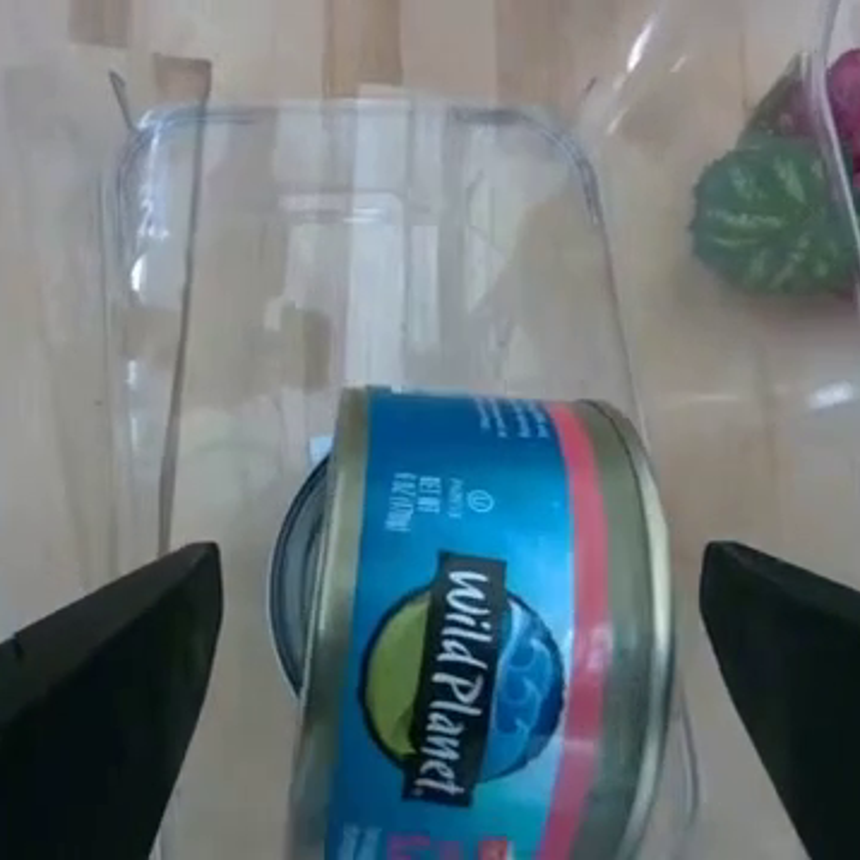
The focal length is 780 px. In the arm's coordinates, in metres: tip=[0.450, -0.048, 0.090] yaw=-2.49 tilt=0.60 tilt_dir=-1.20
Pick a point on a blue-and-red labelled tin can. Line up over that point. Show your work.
Blue-and-red labelled tin can: at (491, 659)
Going straight down, the gripper lands at: (469, 570)
Gap right in the picture ~ -0.001 m
Gap up in the picture ~ -0.012 m
Picture right, in the arm's axes = (cos(yaw), sin(yaw)) = (cos(-2.49), sin(-2.49)) = (-0.795, -0.606)
Picture up, in the arm's axes = (-sin(yaw), cos(yaw)) = (0.606, -0.795)
Move = gap right * picture right + gap up * picture up = -0.001 * (-0.795, -0.606) + (-0.012) * (0.606, -0.795) = (-0.006, 0.010) m
Goal = tip + move = (0.450, -0.048) + (-0.006, 0.010) = (0.444, -0.038) m
Length of the move = sqrt((-0.006)**2 + 0.010**2) = 0.012 m
Lined up before the move (within 0.02 m)? 0.012 < 0.02, so yes
